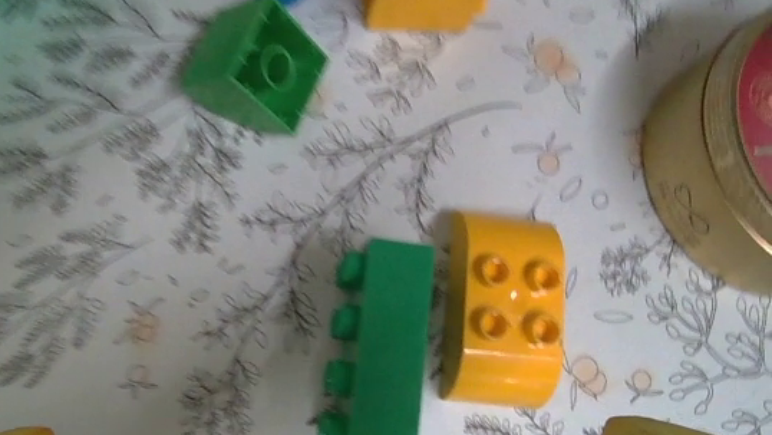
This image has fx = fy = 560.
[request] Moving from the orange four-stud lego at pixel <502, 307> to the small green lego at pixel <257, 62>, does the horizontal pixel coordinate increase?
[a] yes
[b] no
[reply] b
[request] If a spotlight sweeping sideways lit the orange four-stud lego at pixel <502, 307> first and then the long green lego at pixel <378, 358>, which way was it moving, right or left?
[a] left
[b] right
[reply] a
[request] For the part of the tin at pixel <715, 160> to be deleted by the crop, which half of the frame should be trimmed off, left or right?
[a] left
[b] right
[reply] b
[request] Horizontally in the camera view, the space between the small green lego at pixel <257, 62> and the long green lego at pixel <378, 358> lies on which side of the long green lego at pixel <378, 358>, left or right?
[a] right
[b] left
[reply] b
